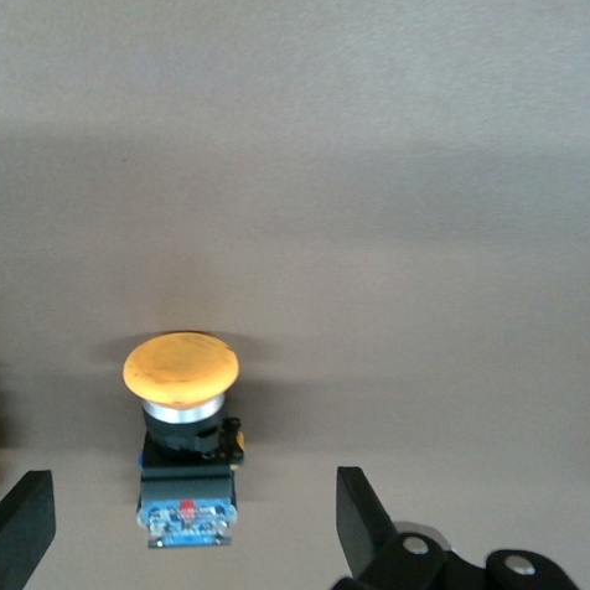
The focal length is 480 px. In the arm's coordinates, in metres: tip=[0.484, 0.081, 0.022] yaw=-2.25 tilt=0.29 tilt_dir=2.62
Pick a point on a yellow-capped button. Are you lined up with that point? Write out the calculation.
Yellow-capped button: at (181, 423)
Going straight down, the gripper lands at: (198, 471)
Gap right in the image ≈ -0.005 m
Gap up in the image ≈ 0.022 m
Image right, in the arm's axes = (cos(yaw), sin(yaw)) = (cos(-2.25), sin(-2.25)) = (-0.628, -0.778)
Image up, in the arm's axes = (-sin(yaw), cos(yaw)) = (0.778, -0.628)
Move = gap right · image right + gap up · image up = -0.005 · (-0.628, -0.778) + 0.022 · (0.778, -0.628) = (0.020, -0.010) m
New position = tip + move = (0.484, 0.081) + (0.020, -0.010) = (0.504, 0.071) m
Length of the move = √(0.020² + (-0.010)²) = 0.022 m
Lined up (within 0.02 m)? 0.022 ≥ 0.02, so no
